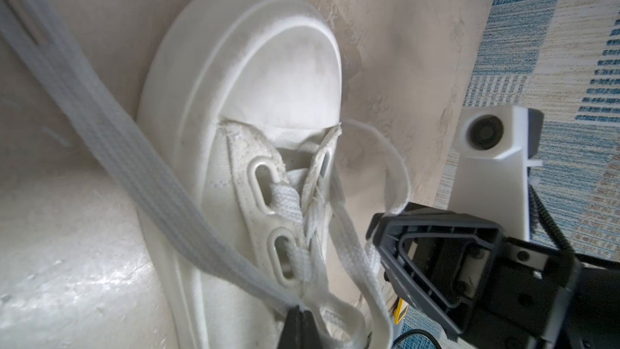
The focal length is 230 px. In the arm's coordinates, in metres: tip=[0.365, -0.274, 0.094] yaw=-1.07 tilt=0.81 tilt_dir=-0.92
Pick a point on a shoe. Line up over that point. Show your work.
Shoe: pixel (238, 119)
Going straight down, the gripper lands at: (276, 307)
Offset right in the picture ≈ -0.002 m
Offset up in the picture ≈ 0.074 m
Picture right, in the arm's axes = (cos(yaw), sin(yaw)) = (cos(-1.07), sin(-1.07)) = (0.480, -0.877)
Picture up, in the arm's axes = (-sin(yaw), cos(yaw)) = (0.877, 0.480)
Move = offset right × picture right + offset up × picture up = -0.002 × (0.480, -0.877) + 0.074 × (0.877, 0.480) = (0.064, 0.037) m
New position = tip + move = (0.365, -0.274) + (0.064, 0.037) = (0.429, -0.237) m
Distance to move = √(0.064² + 0.037²) = 0.074 m
Lined up before moving (within 0.02 m)? 0.074 ≥ 0.02, so no
